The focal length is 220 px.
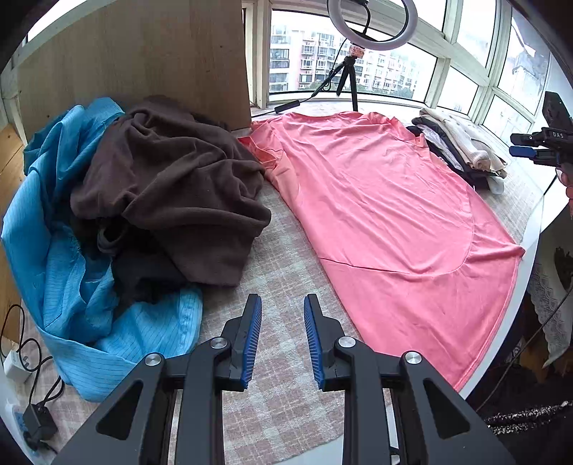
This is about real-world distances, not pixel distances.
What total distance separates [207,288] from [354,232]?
195mm

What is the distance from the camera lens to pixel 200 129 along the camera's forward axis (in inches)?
9.78

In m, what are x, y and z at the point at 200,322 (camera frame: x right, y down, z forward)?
(-0.082, 0.079, 0.197)

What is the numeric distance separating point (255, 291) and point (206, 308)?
5.7 cm

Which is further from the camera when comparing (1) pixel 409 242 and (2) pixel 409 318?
(1) pixel 409 242

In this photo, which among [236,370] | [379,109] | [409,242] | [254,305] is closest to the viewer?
[236,370]

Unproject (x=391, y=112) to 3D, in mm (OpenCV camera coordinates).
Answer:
(377, -455, 607)

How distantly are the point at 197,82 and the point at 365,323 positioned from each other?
0.513 meters

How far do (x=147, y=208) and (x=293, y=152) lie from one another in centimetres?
28.1

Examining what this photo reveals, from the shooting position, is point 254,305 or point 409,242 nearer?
point 254,305

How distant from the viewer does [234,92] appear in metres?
0.397

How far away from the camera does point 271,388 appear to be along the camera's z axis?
17.6 cm

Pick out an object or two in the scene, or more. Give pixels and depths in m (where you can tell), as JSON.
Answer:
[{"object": "table", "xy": [517, 299]}, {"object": "blue garment", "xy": [68, 286]}, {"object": "checked cloth", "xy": [282, 258], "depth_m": 0.261}, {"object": "brown garment", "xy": [172, 182], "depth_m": 0.189}]

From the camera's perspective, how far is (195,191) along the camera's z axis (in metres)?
0.212

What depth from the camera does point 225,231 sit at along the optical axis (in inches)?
8.88

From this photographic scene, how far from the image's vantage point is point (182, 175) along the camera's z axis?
7.86 inches

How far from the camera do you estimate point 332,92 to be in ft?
1.994

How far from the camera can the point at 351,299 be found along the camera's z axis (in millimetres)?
229
